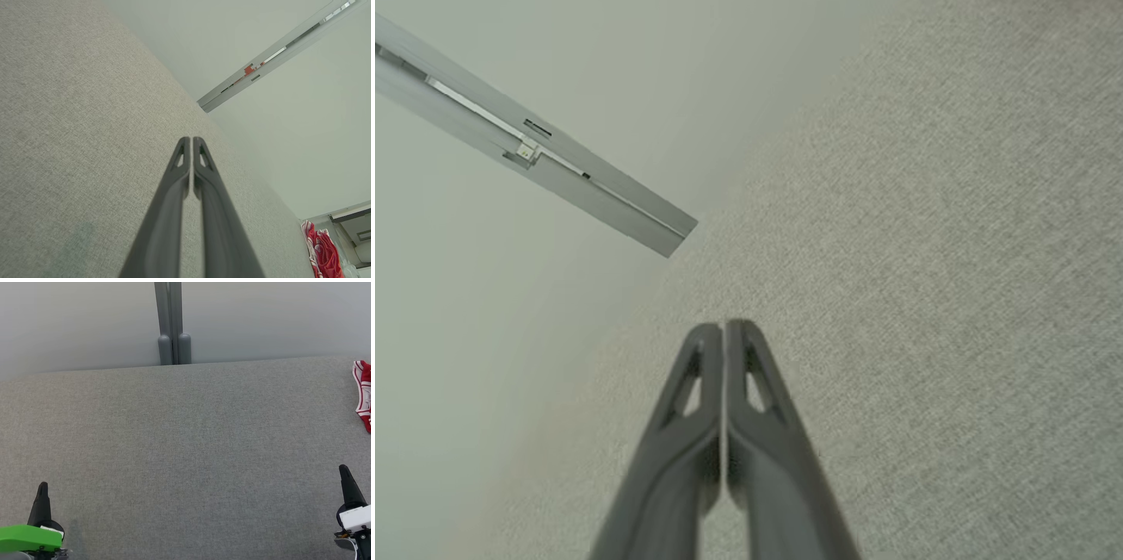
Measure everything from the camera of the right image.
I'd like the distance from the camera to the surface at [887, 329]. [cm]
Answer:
23.2
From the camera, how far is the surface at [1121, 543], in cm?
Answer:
14.5
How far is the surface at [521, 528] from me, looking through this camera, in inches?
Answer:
16.5
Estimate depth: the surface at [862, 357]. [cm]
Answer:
23.5
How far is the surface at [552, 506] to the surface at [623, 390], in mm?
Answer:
96
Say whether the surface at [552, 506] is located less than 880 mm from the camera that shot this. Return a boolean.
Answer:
True
